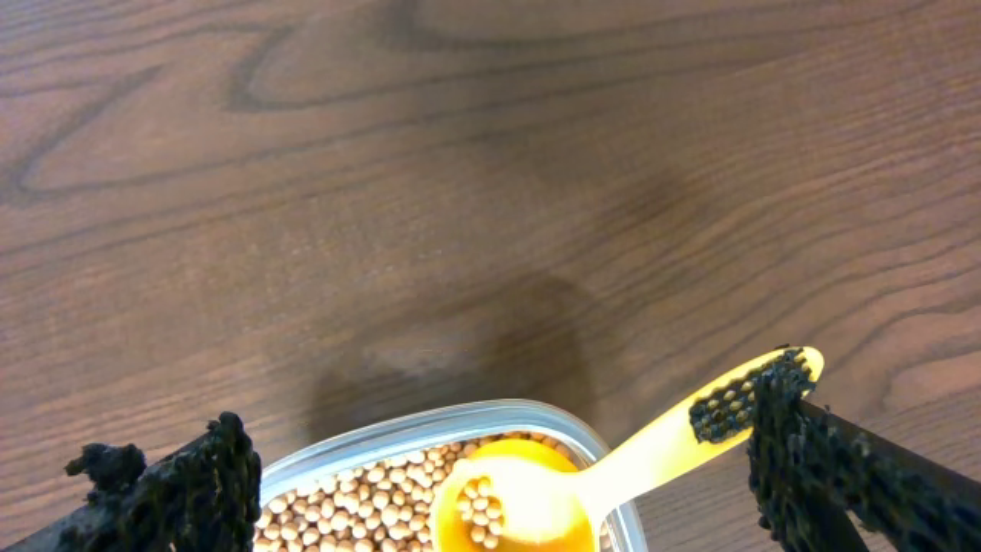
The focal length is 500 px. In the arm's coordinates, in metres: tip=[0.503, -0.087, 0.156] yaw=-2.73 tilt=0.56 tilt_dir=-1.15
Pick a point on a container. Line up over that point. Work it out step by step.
Container: pixel (471, 420)
Spot straight below the gripper: (487, 400)
Gap right in the image ≈ -0.006 m
Gap up in the image ≈ -0.007 m
Image right, in the arm's axes = (cos(yaw), sin(yaw)) = (cos(-2.73), sin(-2.73)) = (-0.916, -0.400)
Image up, in the arm's axes = (-sin(yaw), cos(yaw)) = (0.400, -0.916)
Move = gap right * image right + gap up * image up = -0.006 * (-0.916, -0.400) + (-0.007) * (0.400, -0.916) = (0.003, 0.009) m
New position = tip + move = (0.503, -0.087) + (0.003, 0.009) = (0.506, -0.078) m
Distance to move = sqrt(0.003^2 + 0.009^2) = 0.009 m
Lined up to begin with (within 0.02 m)? 0.009 < 0.02, so yes
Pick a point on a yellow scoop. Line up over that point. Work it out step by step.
Yellow scoop: pixel (557, 499)
Spot straight below the gripper: (487, 400)
Gap right in the image ≈ 0.025 m
Gap up in the image ≈ -0.035 m
Image right, in the arm's axes = (cos(yaw), sin(yaw)) = (cos(-2.73), sin(-2.73)) = (-0.916, -0.400)
Image up, in the arm's axes = (-sin(yaw), cos(yaw)) = (0.400, -0.916)
Move = gap right * image right + gap up * image up = 0.025 * (-0.916, -0.400) + (-0.035) * (0.400, -0.916) = (-0.037, 0.022) m
New position = tip + move = (0.503, -0.087) + (-0.037, 0.022) = (0.466, -0.065) m
Distance to move = sqrt((-0.037)^2 + 0.022^2) = 0.043 m
Lined up to begin with (within 0.02 m)? 0.043 >= 0.02, so no
